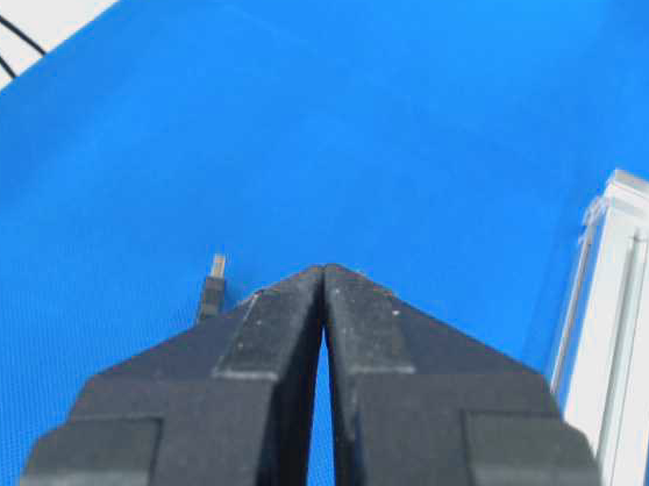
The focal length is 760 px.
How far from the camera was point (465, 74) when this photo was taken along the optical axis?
388 mm

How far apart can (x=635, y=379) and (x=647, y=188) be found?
98mm

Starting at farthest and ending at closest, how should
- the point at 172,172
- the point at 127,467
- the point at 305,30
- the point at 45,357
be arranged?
the point at 305,30, the point at 172,172, the point at 45,357, the point at 127,467

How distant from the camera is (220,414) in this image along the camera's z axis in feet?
0.243

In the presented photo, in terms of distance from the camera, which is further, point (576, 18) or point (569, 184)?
point (576, 18)

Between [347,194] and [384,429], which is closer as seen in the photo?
[384,429]

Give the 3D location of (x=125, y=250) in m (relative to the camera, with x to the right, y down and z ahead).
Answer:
(-0.073, 0.003, 0.277)

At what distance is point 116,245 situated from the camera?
0.278 metres

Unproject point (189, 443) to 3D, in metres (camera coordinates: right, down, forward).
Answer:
(-0.013, 0.019, 0.070)

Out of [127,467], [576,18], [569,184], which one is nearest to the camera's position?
[127,467]

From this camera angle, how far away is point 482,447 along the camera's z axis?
6.9 cm

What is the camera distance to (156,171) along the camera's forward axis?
1.003 feet

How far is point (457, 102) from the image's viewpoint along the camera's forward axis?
373 mm

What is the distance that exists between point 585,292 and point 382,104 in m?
0.136

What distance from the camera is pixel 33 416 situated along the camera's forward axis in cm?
23.0

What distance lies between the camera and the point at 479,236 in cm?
31.8

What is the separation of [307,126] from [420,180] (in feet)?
0.185

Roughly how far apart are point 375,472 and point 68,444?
2.8cm

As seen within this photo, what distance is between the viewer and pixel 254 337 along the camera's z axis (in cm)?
9.9

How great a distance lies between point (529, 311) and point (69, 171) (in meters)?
0.189

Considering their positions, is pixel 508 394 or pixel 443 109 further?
pixel 443 109

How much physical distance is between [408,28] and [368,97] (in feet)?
0.209

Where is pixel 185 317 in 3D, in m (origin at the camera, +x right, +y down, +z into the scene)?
(-0.048, 0.026, 0.264)
